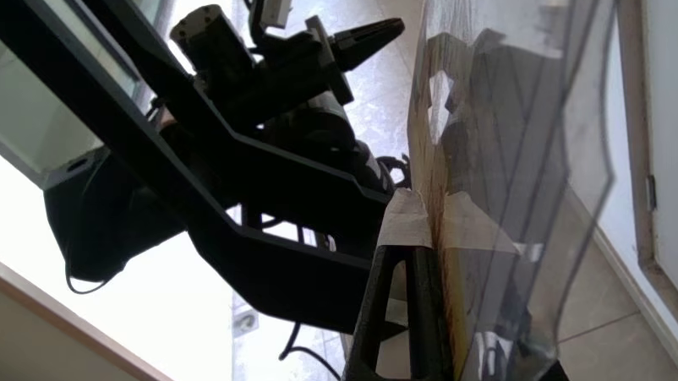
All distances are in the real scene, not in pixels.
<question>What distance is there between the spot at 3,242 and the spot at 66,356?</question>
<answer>Around 0.29m</answer>
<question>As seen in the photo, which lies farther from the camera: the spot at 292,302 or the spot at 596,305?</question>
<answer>The spot at 596,305</answer>
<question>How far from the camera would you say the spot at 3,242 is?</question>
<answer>Around 1.18m</answer>
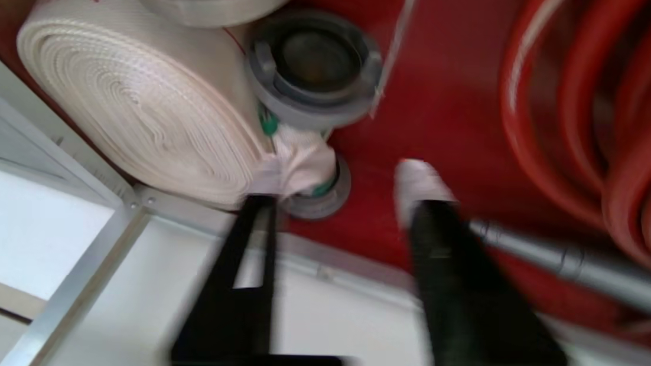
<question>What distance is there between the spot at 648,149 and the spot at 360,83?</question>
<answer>Around 0.18m</answer>
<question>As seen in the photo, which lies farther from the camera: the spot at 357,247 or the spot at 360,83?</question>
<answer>The spot at 357,247</answer>
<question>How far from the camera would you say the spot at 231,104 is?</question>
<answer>Around 0.28m</answer>
